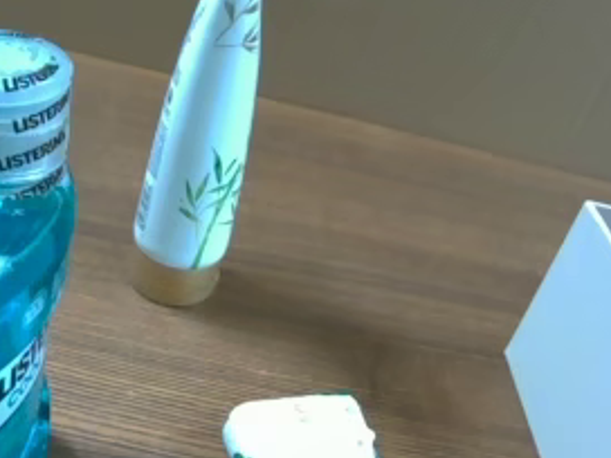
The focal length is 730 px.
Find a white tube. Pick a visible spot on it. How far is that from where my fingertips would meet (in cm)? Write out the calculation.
Where the fingertips would meet: at (270, 441), depth ≈ 9.5 cm
White tube: at (210, 93), depth ≈ 31.4 cm
Forward = object depth - fingertip depth = 31.4 - 9.5 = 21.9 cm
Right of the fingertips ≈ -2.8 cm
Down from the fingertips ≈ -7.3 cm
Distance = √(forward² + right² + down²) = √(21.9² + (-2.8)² + (-7.3)²) = 23.3 cm
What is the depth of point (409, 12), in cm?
58.0
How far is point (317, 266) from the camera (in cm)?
43.1
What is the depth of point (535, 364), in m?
0.37
